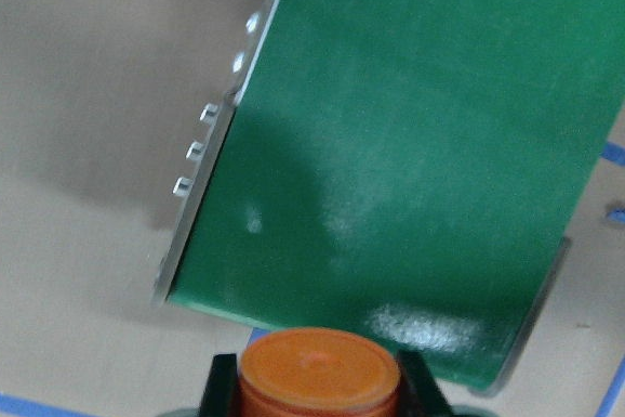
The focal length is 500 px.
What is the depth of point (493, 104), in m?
0.204
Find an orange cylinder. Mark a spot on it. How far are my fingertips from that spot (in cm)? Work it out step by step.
Where the fingertips would meet: pixel (320, 376), depth ≈ 16.0 cm
Orange cylinder: pixel (318, 387), depth ≈ 13.2 cm
Forward = object depth - fingertip depth = 13.2 - 16.0 = -2.8 cm
Right of the fingertips ≈ -0.3 cm
Down from the fingertips ≈ -0.8 cm
Distance = √(forward² + right² + down²) = √((-2.8)² + (-0.3)² + (-0.8)²) = 2.9 cm
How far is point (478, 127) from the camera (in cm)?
20.5
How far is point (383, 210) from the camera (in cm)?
20.5
